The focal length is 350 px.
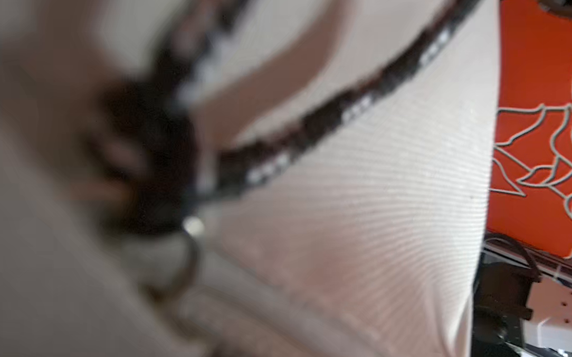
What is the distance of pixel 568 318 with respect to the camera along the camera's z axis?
344 millimetres

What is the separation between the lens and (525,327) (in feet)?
1.209

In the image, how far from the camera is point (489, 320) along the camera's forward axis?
1.319ft

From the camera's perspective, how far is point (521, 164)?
58.4 cm

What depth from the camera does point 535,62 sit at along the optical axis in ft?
1.575

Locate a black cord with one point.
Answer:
(361, 99)

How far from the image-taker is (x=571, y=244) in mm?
596
